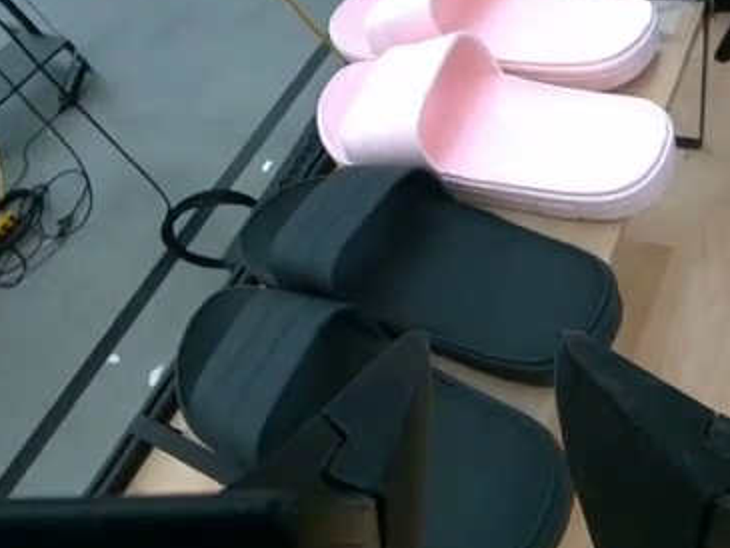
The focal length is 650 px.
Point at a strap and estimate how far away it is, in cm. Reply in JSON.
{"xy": [313, 247], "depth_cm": 35.2}
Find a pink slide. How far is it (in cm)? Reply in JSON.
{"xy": [571, 37], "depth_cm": 42.8}
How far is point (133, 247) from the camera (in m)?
2.013
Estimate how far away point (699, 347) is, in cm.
47.2
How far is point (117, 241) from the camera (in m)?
2.048
